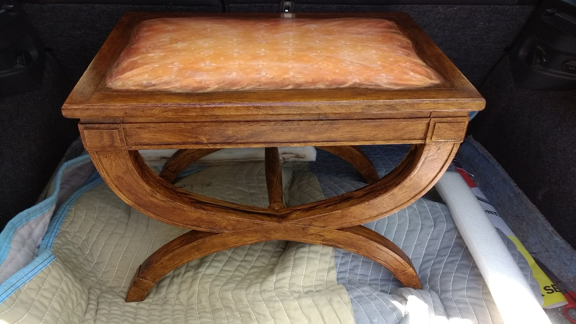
> What is the true length of the orange painted cushion top, not its size in pixels? Use millimetres.
422 millimetres.
> How far are the wooden stool near (269,131) and the orange painted cushion top near (267,56) from each other? Use millimetres.
112 millimetres.
> Depth reading at the orange painted cushion top? Use millimetres.
682 millimetres.
> Where along the depth axis is the wooden stool, counting from the camera? Use millimetres.
637 millimetres.
